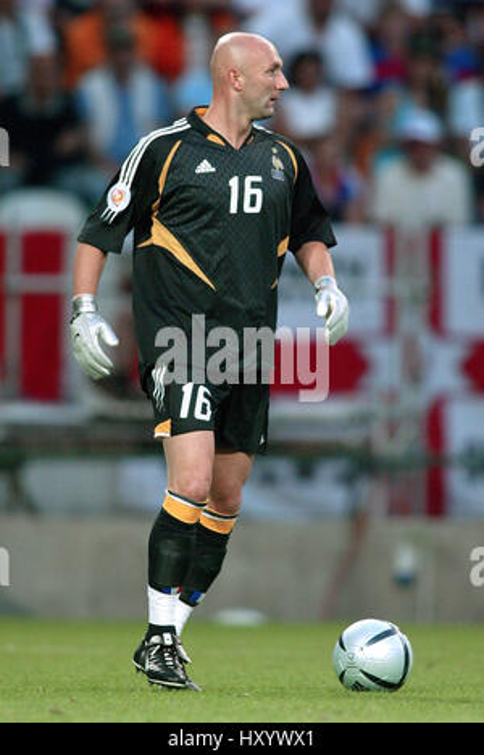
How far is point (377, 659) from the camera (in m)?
13.797
